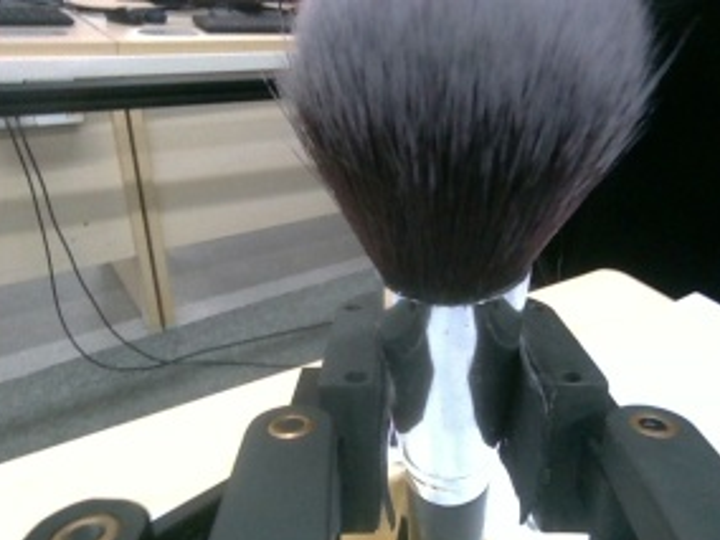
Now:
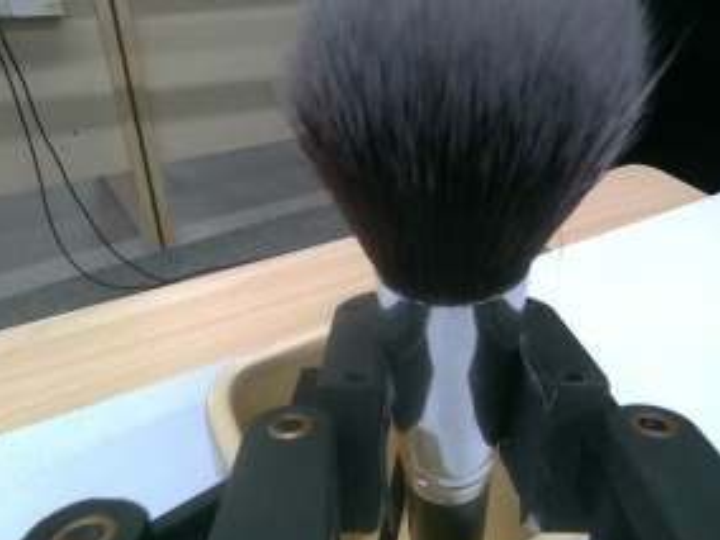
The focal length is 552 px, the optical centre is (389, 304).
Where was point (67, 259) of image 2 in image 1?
[69, 341]
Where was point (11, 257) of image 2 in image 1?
[15, 339]
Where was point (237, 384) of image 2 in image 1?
out of view
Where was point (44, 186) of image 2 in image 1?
[54, 272]
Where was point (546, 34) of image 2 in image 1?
on the gripper
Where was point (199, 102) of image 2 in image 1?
[203, 193]
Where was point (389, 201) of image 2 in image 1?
on the gripper
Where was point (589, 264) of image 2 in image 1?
hidden
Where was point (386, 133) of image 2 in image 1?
on the gripper
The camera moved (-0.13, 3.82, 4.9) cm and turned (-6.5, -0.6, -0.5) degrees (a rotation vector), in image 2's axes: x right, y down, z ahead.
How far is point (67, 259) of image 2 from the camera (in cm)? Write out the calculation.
Match in image 1: (69, 341)
Lens distortion: small
Without the rotation = (69, 341) rotated by (6.5, 0.6, 0.5) degrees = (77, 276)
Parallax in y = 276 - 259 = 17 px
Pixels from centre = 276 - 304 = -28 px
Depth = (focal length * move down - pixels from centre * move ahead) / parallax = (552 * 3.82 - (-28) * 4.9) / 17 = (2108.64 - (-137.2)) / 17 = 2245.84 / 17 = 132.1 cm
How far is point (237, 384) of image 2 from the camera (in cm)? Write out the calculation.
Match in image 1: out of view, so can't triangulate
Estimated depth ~ 13.7 cm
